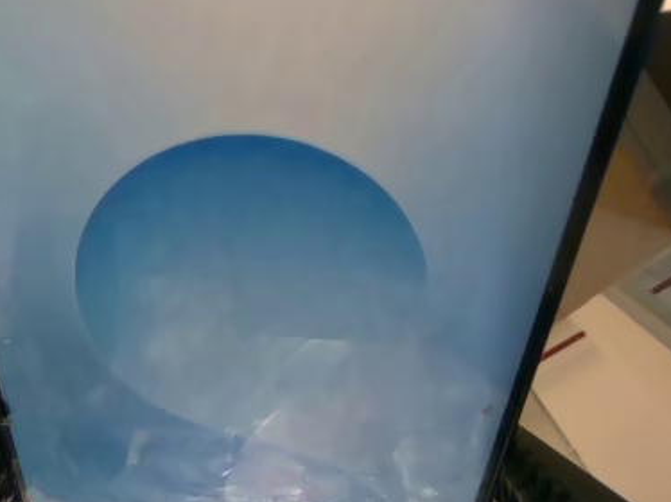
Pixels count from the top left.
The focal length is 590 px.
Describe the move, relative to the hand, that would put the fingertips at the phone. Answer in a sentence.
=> Head 0 cm to the right, 6 cm up and 1 cm back.
